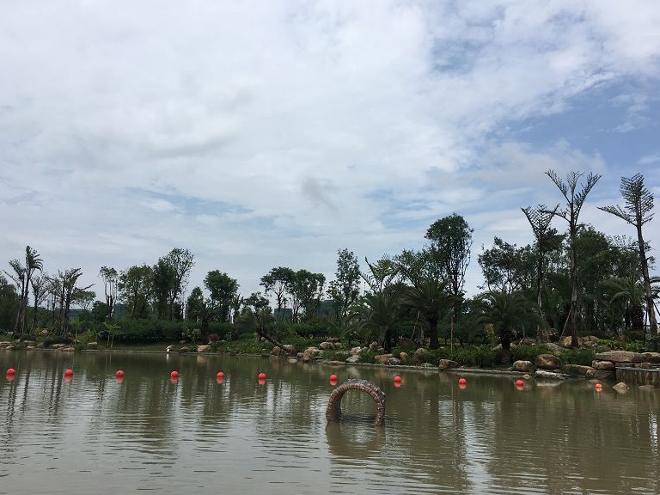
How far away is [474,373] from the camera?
27.7 metres

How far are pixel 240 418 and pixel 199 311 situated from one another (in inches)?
1674

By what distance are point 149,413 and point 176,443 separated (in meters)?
3.57

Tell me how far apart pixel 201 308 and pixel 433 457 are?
160 feet

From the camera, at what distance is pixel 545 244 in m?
42.7

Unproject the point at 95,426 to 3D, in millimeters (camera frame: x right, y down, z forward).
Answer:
(-5188, 3973, 11187)

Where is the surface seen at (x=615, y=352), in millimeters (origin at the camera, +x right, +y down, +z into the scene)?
(14495, 5345, 25607)

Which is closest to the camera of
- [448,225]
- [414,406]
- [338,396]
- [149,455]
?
[149,455]

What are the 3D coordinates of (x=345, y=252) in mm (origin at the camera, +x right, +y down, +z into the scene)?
(1826, 586, 61125)

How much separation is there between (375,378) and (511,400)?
29.6ft

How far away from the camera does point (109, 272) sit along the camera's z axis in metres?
63.5

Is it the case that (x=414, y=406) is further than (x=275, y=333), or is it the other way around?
(x=275, y=333)

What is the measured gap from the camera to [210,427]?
11515 mm

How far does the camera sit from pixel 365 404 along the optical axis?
15.6 m

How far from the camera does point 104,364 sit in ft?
103

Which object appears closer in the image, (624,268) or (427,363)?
(427,363)

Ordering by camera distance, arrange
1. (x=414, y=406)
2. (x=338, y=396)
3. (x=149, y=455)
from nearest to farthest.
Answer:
1. (x=149, y=455)
2. (x=338, y=396)
3. (x=414, y=406)

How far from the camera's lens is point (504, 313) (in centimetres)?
2898

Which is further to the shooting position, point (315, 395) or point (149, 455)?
point (315, 395)

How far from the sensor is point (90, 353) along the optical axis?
44.2 meters

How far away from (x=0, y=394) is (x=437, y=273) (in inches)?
1522

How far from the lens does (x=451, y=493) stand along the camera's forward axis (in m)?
7.13

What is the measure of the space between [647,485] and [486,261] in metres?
50.6
